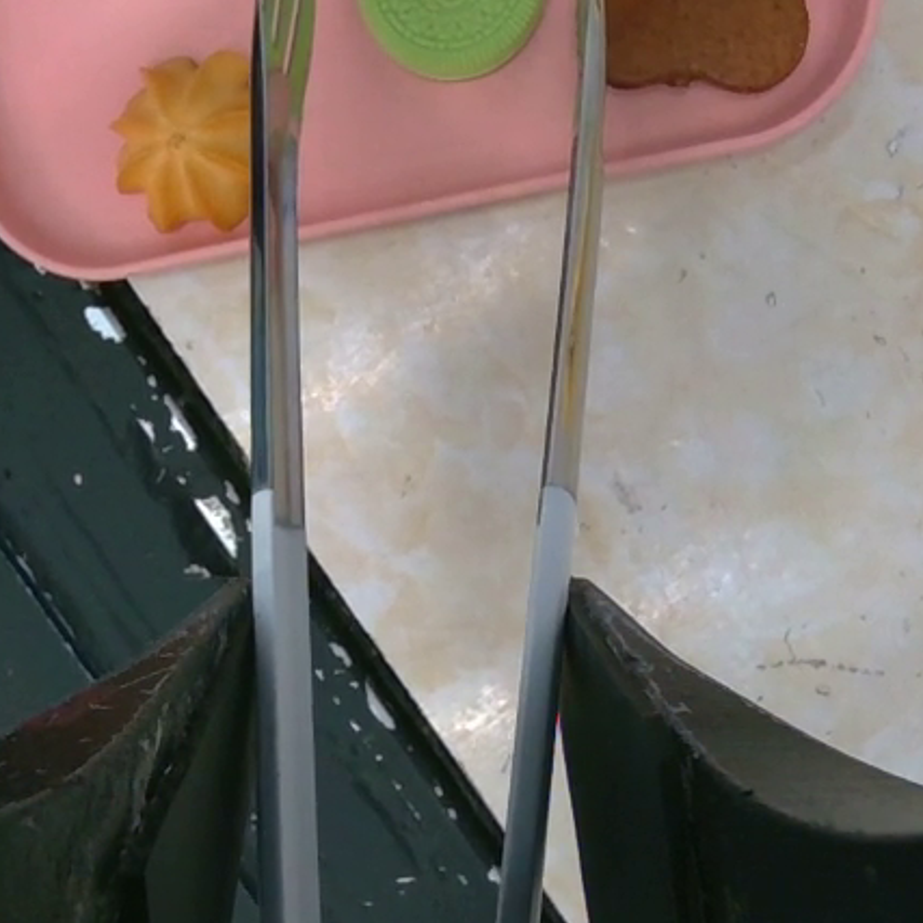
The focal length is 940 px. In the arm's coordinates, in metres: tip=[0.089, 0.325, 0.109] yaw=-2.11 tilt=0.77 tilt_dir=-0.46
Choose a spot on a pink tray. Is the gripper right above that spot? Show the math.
Pink tray: at (52, 18)
Going straight down, the gripper lands at: (447, 511)
Offset right in the image ≈ -0.099 m
Offset up in the image ≈ 0.123 m
Image right, in the arm's axes = (cos(yaw), sin(yaw)) = (cos(-2.11), sin(-2.11)) = (-0.513, -0.858)
Image up, in the arm's axes = (-sin(yaw), cos(yaw)) = (0.858, -0.513)
Move = offset right × image right + offset up × image up = -0.099 × (-0.513, -0.858) + 0.123 × (0.858, -0.513) = (0.156, 0.022) m
Goal = tip + move = (0.089, 0.325) + (0.156, 0.022) = (0.245, 0.347) m
Length of the move = √(0.156² + 0.022²) = 0.158 m
Lined up (within 0.02 m)? 0.158 ≥ 0.02, so no
